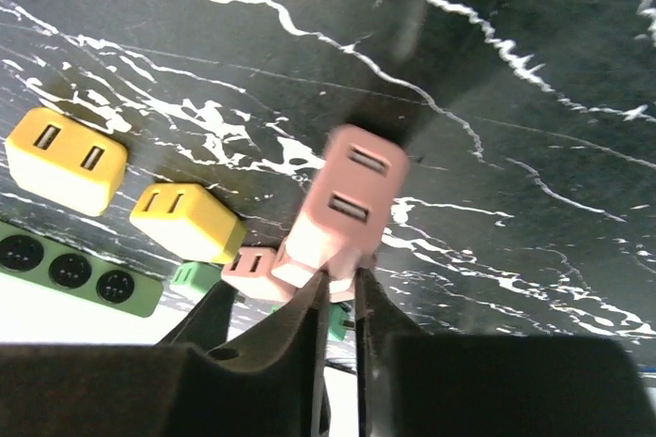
Query: What does the pink plug located at (x=343, y=216) measure across (cm)? A rough figure will do.
Result: Around 3 centimetres, I'd say.
Query: Sanity check: how long is the pink plug located at (x=343, y=216) really (cm)? A rough figure will do.
Result: It's 5 centimetres long.
Query: What's the range from the camera to the yellow plug located at (x=67, y=162) (cm)? A rough figure will do.
Result: Around 17 centimetres.
